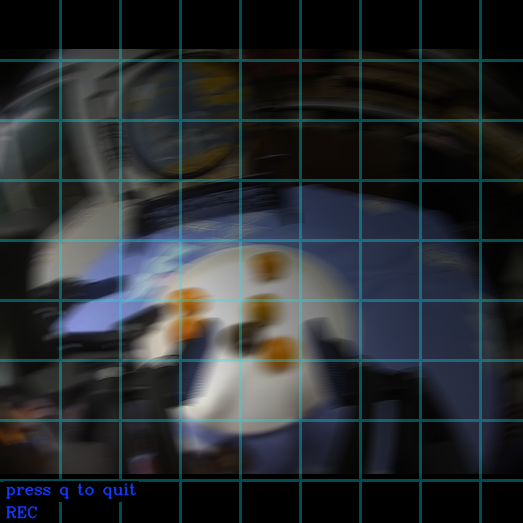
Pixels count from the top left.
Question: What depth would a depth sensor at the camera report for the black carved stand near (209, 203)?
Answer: That's 438 mm.

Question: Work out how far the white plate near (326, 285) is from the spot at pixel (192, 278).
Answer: I get 191 mm.

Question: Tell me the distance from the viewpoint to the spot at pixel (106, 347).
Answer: The spot at pixel (106, 347) sits about 95 mm away.

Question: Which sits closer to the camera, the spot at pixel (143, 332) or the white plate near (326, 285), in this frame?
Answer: The spot at pixel (143, 332) is closer to the camera.

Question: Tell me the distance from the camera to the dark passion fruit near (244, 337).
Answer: Roughly 205 mm from the viewpoint.

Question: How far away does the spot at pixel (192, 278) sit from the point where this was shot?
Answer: It's roughly 290 mm from the lens.

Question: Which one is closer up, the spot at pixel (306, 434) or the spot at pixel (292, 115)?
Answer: That's the spot at pixel (306, 434).

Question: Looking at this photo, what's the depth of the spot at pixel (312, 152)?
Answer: Around 913 mm.

